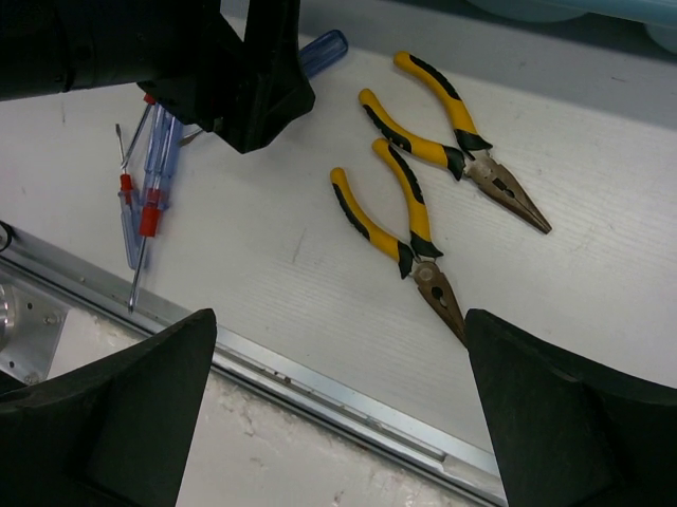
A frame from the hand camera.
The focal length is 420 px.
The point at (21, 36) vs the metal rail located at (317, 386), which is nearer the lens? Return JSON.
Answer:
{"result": "point at (21, 36)"}
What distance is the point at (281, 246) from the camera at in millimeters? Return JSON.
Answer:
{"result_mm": 331}
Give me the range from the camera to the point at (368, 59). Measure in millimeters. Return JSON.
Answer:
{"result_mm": 313}
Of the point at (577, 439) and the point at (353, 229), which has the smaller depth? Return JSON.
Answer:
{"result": "point at (577, 439)"}
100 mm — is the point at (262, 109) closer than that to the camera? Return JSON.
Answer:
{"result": false}
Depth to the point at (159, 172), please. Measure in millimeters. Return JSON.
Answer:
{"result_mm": 344}
